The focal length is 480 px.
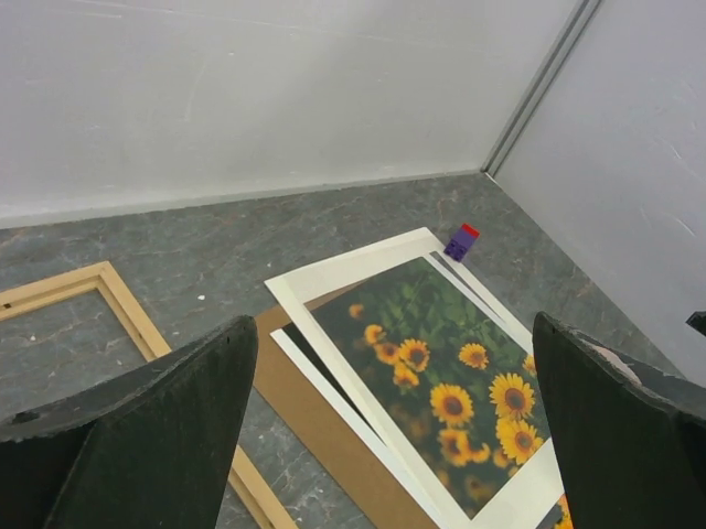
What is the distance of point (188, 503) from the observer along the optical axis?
0.103 metres

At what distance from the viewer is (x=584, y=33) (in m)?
0.791

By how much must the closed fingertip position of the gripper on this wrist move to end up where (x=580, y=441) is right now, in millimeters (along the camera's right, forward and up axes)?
(40, -44, -22)

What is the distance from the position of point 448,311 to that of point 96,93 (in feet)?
1.601

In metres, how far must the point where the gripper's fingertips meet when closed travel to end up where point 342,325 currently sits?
0.445

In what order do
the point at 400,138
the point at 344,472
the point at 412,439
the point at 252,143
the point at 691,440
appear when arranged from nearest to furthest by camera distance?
the point at 691,440
the point at 344,472
the point at 412,439
the point at 252,143
the point at 400,138

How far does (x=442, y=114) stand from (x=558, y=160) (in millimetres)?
252

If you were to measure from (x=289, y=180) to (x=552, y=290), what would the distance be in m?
0.461

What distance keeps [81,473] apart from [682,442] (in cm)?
8.7

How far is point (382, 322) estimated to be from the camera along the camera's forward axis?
61.1 centimetres

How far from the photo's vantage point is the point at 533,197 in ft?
3.063

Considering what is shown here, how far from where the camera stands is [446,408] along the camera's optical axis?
549 millimetres

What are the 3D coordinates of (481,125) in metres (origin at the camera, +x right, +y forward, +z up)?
(0.247, 0.894, 0.267)

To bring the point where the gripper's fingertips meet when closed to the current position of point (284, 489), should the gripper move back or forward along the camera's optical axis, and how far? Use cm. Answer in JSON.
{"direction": "forward", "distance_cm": 29.4}

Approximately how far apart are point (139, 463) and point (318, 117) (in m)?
0.652

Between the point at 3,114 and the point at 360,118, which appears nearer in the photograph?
the point at 3,114

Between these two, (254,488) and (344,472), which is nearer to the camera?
(254,488)

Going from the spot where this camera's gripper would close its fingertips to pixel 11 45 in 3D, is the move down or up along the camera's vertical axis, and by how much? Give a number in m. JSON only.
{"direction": "up", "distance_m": 0.215}

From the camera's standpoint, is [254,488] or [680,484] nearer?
[680,484]

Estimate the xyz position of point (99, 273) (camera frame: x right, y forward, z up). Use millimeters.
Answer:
(-266, 529, -10)

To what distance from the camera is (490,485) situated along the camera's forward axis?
0.498 metres

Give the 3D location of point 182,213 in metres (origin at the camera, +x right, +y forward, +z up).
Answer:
(-0.220, 0.644, 0.067)

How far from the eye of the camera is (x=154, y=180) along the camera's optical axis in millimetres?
633

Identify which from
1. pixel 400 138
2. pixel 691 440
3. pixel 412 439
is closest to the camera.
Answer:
pixel 691 440

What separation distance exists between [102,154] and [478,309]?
1.693 feet

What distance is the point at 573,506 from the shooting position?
0.110 m

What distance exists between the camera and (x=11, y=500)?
0.060 metres
